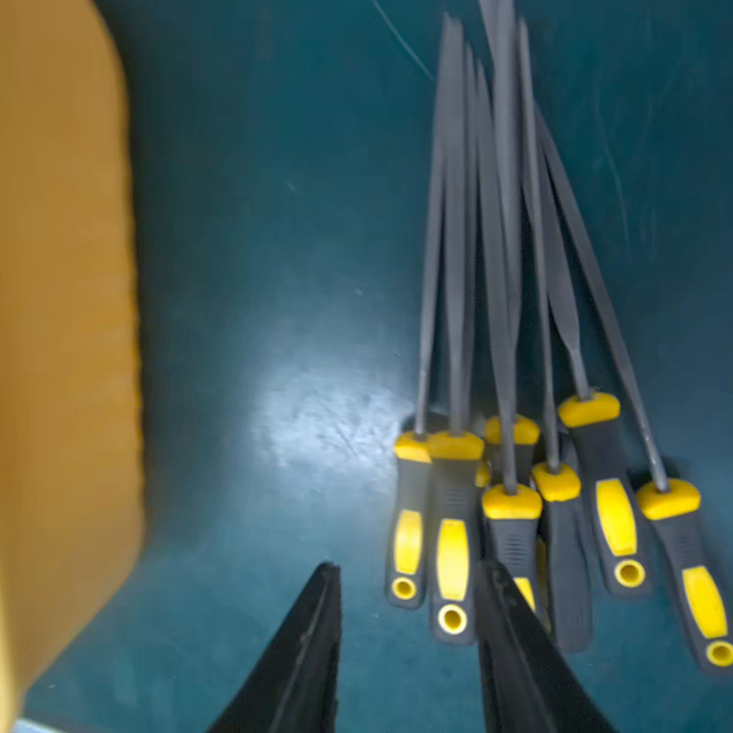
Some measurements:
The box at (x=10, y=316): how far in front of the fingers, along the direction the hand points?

1.2 in

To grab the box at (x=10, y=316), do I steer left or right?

left

